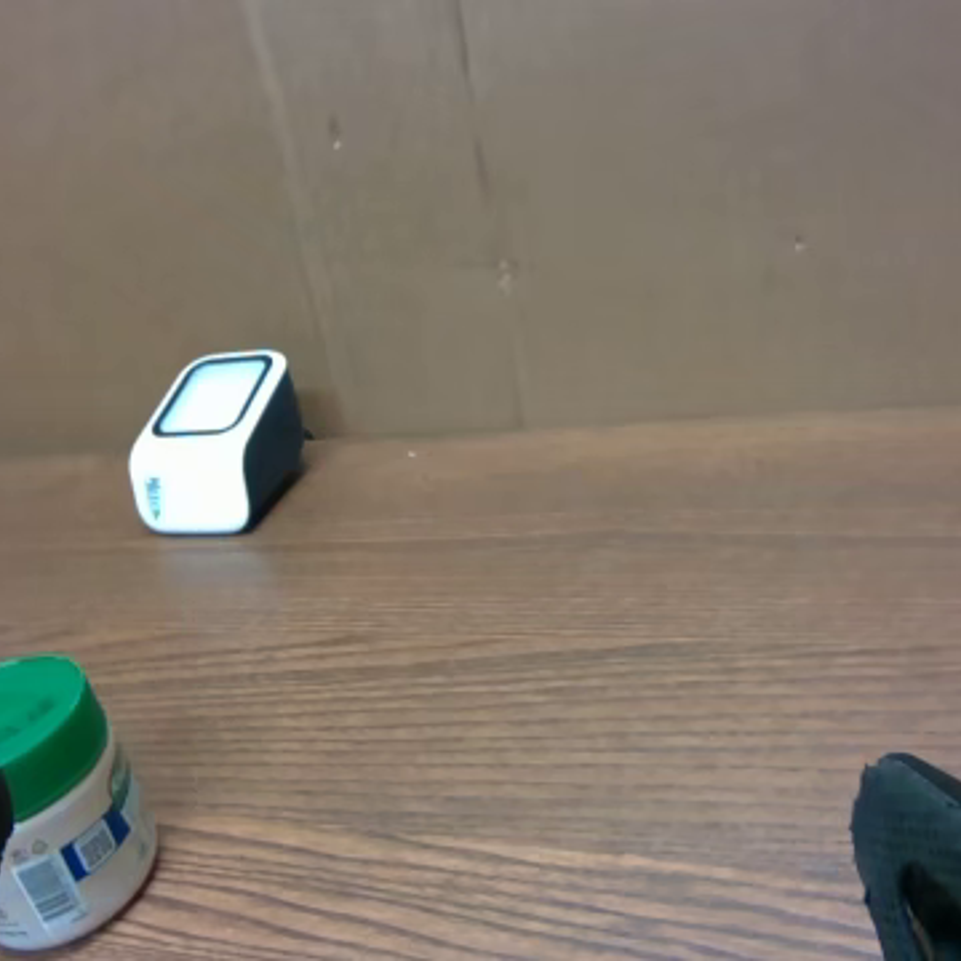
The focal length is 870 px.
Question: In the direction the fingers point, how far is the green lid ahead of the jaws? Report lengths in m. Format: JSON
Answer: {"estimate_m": 0.164}

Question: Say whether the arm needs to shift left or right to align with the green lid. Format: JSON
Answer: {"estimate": "left"}

